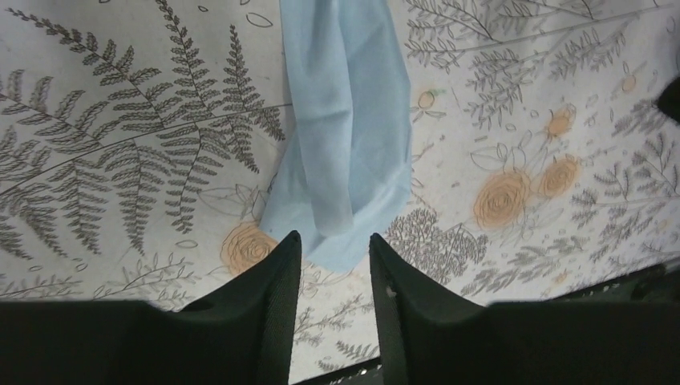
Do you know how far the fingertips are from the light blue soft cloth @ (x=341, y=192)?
0.02 m
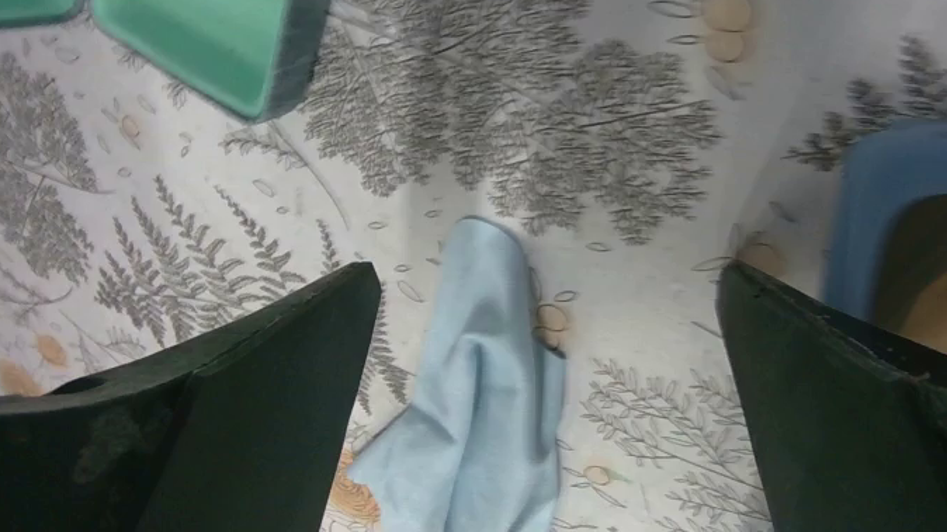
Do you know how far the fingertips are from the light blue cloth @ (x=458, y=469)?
0.09 m
